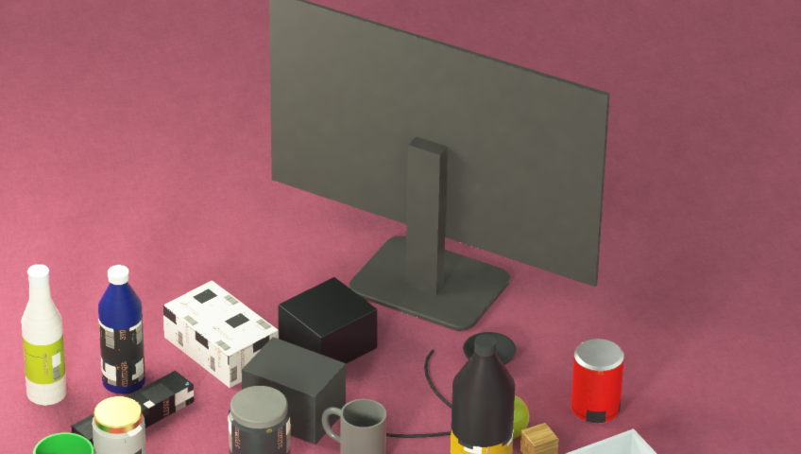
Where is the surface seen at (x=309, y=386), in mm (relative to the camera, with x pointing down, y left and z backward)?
(234, 134, -4549)

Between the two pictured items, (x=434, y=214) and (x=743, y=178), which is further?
(x=743, y=178)

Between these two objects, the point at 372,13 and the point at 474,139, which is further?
the point at 372,13

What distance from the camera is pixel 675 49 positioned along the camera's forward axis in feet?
17.89

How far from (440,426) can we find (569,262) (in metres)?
0.33

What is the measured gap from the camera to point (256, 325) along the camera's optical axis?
15.448 ft

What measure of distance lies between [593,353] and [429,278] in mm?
368

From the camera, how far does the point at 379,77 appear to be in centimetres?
471.3

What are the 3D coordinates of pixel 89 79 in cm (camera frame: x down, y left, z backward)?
(-25.4, 53.8, -535.1)

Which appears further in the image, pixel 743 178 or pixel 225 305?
pixel 743 178

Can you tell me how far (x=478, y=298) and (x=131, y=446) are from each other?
0.70 m

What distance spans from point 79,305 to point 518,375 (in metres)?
0.70

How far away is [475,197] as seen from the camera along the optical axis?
474.9 centimetres

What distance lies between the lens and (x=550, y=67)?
212.69 inches

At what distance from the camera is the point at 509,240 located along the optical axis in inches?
187.50

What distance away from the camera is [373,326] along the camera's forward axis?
4.74m

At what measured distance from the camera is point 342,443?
4.53 m
